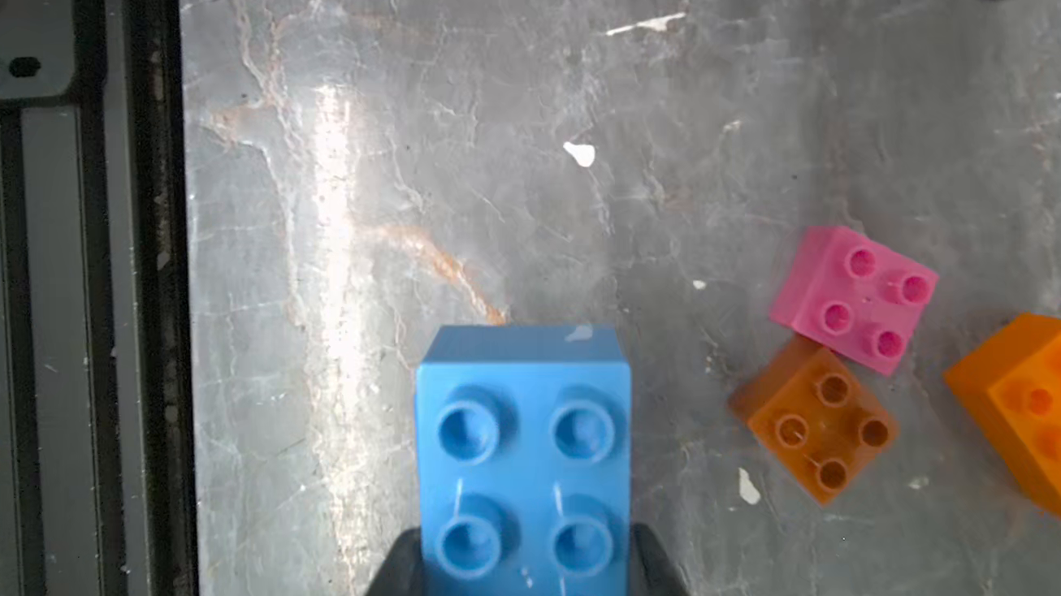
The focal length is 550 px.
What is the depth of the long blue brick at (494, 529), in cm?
7.9
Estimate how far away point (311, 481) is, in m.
0.187
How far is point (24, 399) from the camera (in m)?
0.192
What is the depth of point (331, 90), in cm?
18.5
